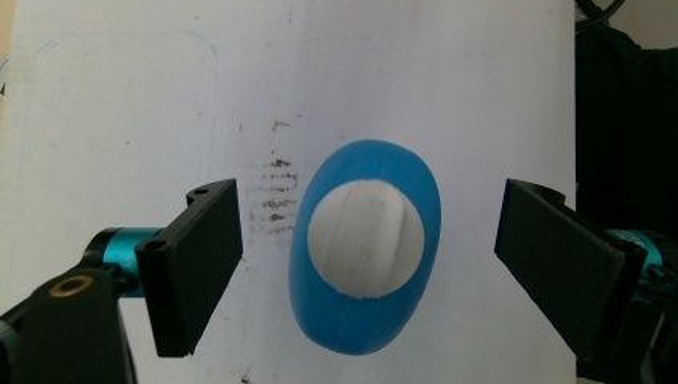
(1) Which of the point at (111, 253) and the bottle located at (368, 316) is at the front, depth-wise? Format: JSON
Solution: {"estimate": "point at (111, 253)"}
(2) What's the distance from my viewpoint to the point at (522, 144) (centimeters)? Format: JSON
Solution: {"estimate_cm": 27.6}
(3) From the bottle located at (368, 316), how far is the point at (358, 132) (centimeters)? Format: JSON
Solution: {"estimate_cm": 19.8}
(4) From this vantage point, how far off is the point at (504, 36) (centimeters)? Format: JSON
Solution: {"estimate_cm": 28.4}
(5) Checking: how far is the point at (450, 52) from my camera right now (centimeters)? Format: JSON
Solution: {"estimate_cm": 28.6}
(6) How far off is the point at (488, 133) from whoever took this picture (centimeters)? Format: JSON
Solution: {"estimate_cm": 27.9}
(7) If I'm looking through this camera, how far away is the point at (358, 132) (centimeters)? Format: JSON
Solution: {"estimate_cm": 28.7}
